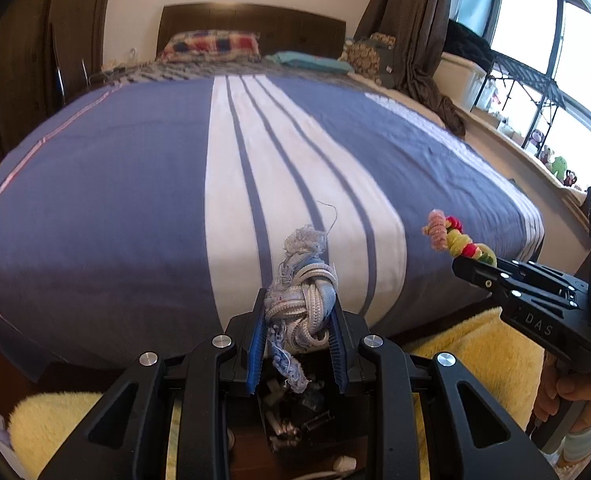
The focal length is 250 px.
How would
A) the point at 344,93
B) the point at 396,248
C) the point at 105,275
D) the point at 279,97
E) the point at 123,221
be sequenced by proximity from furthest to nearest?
the point at 344,93 > the point at 279,97 > the point at 396,248 > the point at 123,221 > the point at 105,275

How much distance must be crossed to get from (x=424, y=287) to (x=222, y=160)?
11.46 inches

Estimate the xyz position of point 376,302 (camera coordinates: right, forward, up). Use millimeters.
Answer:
(90, 255, -70)

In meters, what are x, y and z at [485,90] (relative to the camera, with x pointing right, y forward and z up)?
(1.152, 0.938, 0.904)

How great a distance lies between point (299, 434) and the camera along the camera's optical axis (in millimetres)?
419

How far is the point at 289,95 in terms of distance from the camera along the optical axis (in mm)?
572

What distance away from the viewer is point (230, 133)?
333mm

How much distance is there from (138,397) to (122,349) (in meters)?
0.213

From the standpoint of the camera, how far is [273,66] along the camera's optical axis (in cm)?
117.6

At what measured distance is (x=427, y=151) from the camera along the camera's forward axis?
0.473 meters

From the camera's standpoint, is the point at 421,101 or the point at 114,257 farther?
the point at 421,101

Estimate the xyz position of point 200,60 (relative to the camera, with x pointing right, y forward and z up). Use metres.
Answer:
(-0.587, 1.113, 1.082)

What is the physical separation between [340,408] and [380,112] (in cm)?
84.1

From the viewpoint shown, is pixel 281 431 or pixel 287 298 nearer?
pixel 287 298

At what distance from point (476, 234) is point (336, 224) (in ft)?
0.773

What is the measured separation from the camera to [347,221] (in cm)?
23.1

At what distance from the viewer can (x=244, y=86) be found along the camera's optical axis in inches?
24.78

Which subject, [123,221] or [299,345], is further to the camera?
[123,221]

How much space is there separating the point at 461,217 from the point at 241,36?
160.3 cm

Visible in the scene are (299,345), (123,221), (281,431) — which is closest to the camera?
(299,345)

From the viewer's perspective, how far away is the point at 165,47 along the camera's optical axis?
101.7cm

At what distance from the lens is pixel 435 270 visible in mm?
264

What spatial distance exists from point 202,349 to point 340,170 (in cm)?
26.5
